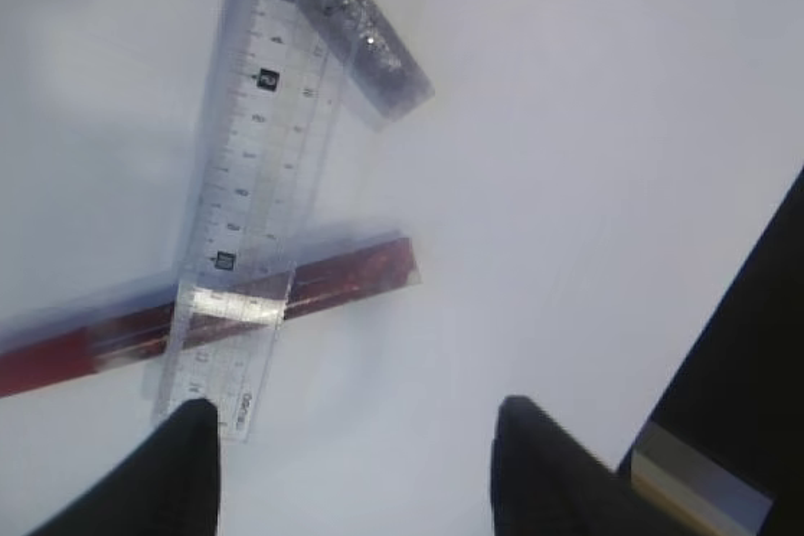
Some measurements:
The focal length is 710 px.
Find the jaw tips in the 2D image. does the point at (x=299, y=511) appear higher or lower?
Lower.
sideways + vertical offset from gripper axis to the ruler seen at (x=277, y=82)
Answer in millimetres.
21 millimetres left, then 49 millimetres up.
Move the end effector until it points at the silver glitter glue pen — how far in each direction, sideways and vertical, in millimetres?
5 millimetres left, then 68 millimetres up.
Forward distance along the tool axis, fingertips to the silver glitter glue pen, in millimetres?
Approx. 87 millimetres.
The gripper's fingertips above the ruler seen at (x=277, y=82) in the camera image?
No.
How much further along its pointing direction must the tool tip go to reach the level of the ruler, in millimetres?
Approx. 92 millimetres.
